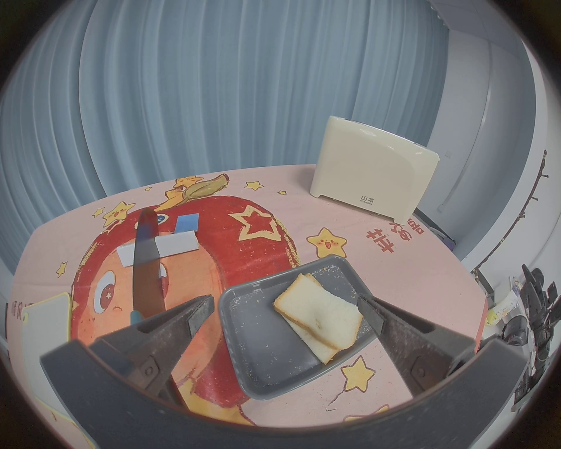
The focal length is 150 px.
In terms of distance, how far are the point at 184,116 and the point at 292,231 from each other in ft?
2.628

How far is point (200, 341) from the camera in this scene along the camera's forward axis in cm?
11.2

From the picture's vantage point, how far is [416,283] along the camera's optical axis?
176 mm

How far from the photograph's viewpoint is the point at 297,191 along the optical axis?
0.332 m

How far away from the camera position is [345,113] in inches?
34.95

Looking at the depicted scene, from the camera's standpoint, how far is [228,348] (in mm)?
104

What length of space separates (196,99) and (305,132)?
26.24 inches

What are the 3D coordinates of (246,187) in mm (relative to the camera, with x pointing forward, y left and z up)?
(324, 75, 80)

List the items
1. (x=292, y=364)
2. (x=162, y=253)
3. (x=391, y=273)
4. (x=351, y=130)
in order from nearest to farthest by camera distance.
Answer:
1. (x=292, y=364)
2. (x=162, y=253)
3. (x=391, y=273)
4. (x=351, y=130)

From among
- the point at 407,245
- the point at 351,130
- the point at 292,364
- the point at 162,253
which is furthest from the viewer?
the point at 407,245

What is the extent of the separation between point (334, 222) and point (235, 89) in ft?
2.605

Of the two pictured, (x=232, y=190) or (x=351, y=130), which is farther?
(x=232, y=190)

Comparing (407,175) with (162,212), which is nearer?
(407,175)

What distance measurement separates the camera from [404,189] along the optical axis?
0.769ft

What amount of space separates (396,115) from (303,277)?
1.698 metres

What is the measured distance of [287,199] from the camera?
302 millimetres

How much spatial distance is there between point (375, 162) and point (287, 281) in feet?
0.790

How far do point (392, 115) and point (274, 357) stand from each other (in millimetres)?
1724

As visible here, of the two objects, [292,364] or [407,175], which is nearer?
[292,364]

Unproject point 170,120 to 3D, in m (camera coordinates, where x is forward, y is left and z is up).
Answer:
(0.550, 0.540, 0.509)

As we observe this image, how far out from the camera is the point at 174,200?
270mm

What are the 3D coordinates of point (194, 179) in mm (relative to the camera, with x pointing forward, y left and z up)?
(340, 216, 114)

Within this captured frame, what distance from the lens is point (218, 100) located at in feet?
1.924
